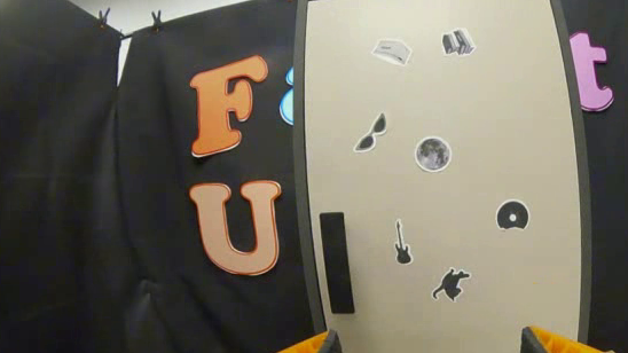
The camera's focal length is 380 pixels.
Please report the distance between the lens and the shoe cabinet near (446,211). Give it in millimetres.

427 millimetres

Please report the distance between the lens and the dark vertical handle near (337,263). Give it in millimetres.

437 millimetres

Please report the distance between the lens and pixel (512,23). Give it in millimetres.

408 millimetres

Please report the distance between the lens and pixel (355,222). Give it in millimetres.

458 millimetres

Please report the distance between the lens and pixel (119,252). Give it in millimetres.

1062 millimetres

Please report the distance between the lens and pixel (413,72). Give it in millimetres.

443 millimetres

